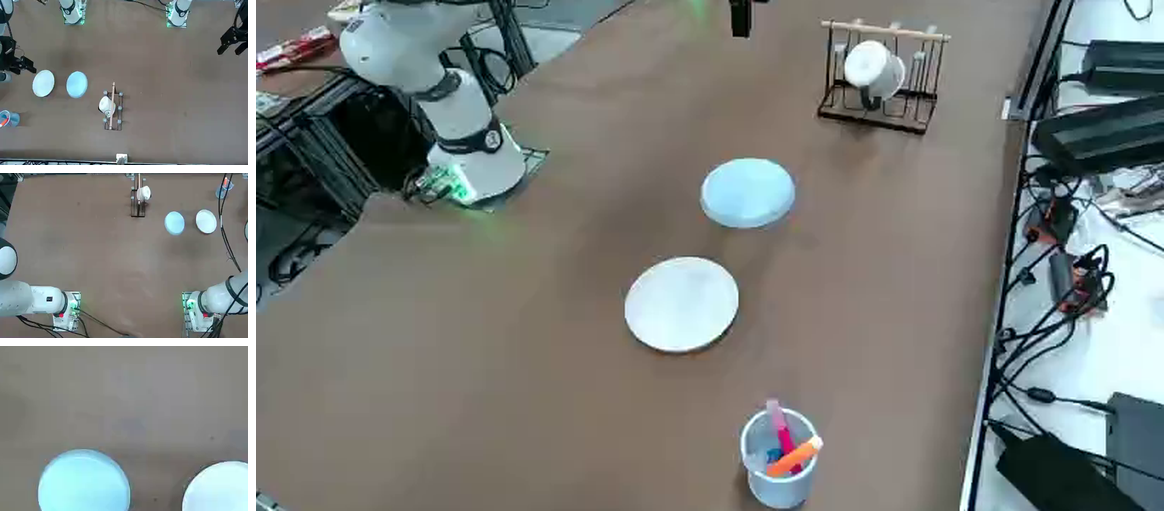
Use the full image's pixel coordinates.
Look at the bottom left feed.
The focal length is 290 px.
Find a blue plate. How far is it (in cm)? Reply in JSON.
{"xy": [83, 494], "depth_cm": 53.7}
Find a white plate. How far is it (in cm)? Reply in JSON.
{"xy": [230, 507], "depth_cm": 57.0}
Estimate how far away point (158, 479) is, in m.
0.565
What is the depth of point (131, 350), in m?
0.524
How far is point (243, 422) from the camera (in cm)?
54.8
